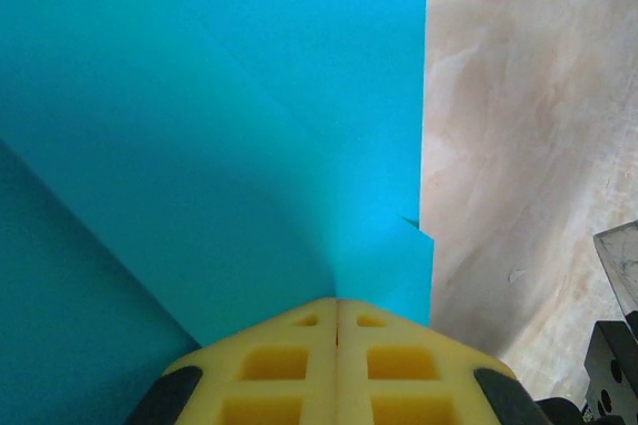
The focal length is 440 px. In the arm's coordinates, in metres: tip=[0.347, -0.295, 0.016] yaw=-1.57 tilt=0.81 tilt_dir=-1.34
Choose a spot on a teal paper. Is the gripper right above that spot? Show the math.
Teal paper: pixel (208, 136)
Where the gripper would land: (336, 321)
Gap right in the image ≈ -0.028 m
Gap up in the image ≈ 0.046 m
Image right, in the arm's axes = (cos(yaw), sin(yaw)) = (cos(-1.57), sin(-1.57)) = (0.001, -1.000)
Image up, in the arm's axes = (-sin(yaw), cos(yaw)) = (1.000, 0.001)
Move = gap right * image right + gap up * image up = -0.028 * (0.001, -1.000) + 0.046 * (1.000, 0.001) = (0.046, 0.028) m
New position = tip + move = (0.347, -0.295) + (0.046, 0.028) = (0.393, -0.267) m
Distance to move = sqrt(0.046^2 + 0.028^2) = 0.054 m
Lined up (within 0.02 m)? 0.054 >= 0.02, so no
